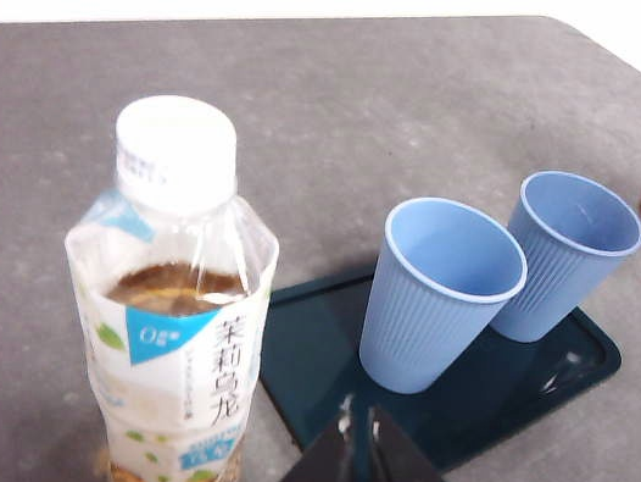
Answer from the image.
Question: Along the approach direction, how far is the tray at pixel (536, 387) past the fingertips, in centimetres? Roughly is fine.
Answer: Around 25 centimetres.

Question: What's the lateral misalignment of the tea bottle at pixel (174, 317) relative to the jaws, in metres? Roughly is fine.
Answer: 0.05 metres left.

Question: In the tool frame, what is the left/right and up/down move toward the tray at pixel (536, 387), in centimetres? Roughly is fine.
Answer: 12 centimetres right / 13 centimetres down.

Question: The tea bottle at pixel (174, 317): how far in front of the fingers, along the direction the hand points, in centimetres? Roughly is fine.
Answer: Around 4 centimetres.

